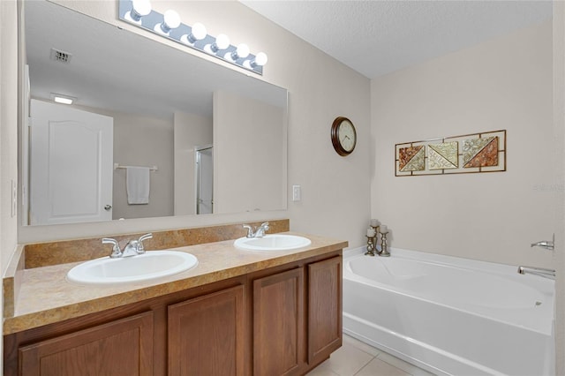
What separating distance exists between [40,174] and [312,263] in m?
1.41

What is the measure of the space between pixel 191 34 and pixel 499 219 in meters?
2.76

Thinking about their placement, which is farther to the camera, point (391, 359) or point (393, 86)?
point (393, 86)

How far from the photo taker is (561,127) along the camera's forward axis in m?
0.57

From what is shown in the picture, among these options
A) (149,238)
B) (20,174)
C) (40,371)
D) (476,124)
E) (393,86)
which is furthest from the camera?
(393,86)

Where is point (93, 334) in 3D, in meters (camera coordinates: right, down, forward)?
(-0.60, 0.46, 0.88)

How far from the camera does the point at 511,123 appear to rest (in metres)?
2.28

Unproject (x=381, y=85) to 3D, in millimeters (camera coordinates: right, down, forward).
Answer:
(1122, -1161, 3123)

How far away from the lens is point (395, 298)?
6.52ft

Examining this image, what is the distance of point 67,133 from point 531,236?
318 cm

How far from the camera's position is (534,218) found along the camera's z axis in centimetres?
218

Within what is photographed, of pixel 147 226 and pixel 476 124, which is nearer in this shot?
pixel 147 226

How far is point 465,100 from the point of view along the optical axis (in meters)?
2.52

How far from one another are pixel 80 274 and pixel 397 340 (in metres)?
1.98

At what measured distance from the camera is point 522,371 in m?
1.47

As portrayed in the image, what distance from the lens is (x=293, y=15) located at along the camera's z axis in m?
2.07

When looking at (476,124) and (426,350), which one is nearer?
(426,350)

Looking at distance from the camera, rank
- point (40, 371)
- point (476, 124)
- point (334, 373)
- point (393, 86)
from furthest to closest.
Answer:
point (393, 86), point (476, 124), point (334, 373), point (40, 371)

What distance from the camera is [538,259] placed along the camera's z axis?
2.16 metres

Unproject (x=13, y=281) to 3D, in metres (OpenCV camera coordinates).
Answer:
(-0.73, 0.25, 0.75)

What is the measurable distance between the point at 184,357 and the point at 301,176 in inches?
62.7

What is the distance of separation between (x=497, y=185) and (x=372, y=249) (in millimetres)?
1263

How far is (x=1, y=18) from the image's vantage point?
2.27 feet
